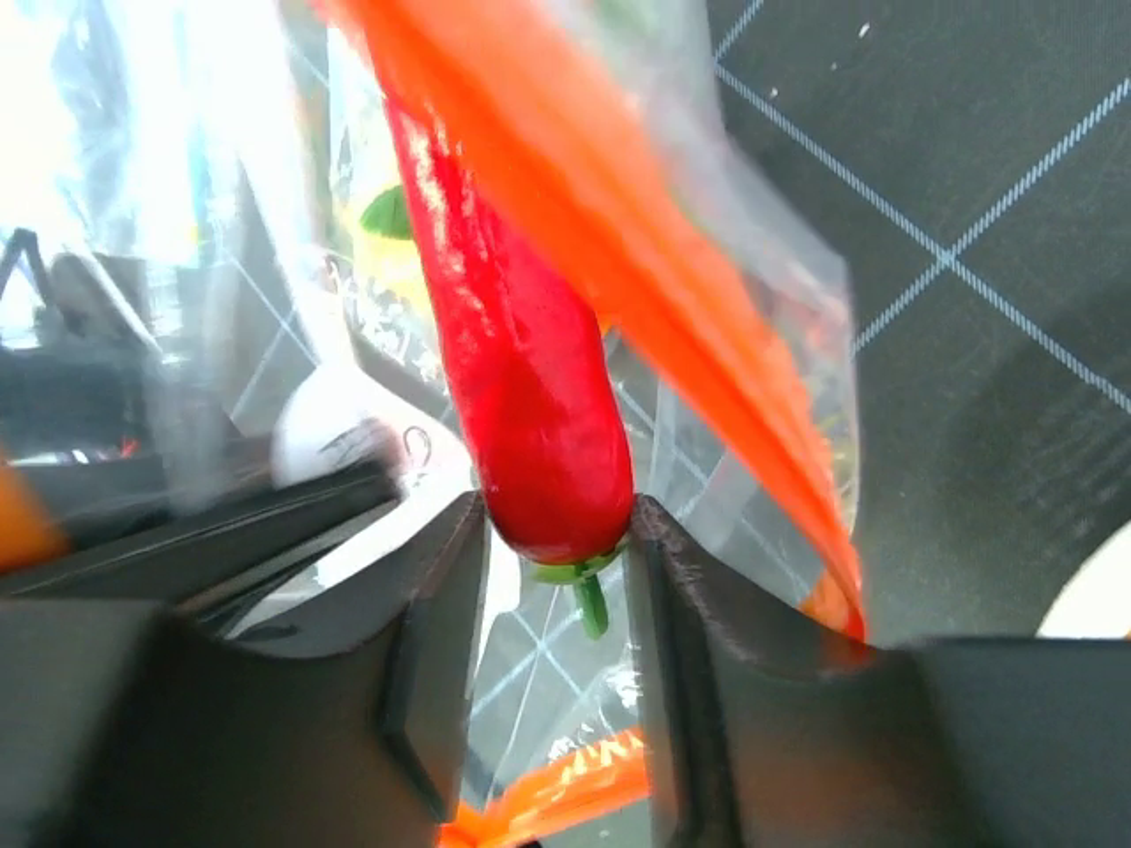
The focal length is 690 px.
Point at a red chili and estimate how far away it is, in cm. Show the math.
Position in the image: (520, 336)
Edges: (448, 377), (599, 339)
Size in pixels = √((599 − 448)² + (377 − 339)²) = 156 px
True size ≈ 2.8 cm
Distance = focal length × true size ÷ size in pixels = 690 × 2.8 ÷ 156 = 12.4 cm
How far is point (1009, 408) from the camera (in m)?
0.208
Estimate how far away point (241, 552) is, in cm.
9.1
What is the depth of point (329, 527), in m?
0.102
